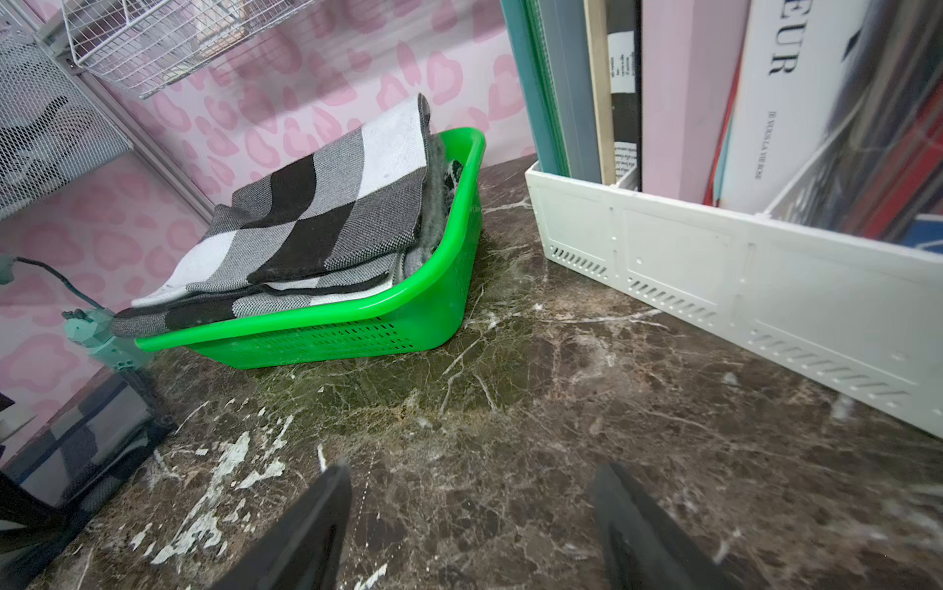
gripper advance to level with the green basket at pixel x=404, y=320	16.1 centimetres.
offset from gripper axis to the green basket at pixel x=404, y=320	5.1 centimetres left and 4.4 centimetres down.
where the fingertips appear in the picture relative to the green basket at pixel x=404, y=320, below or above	Below.
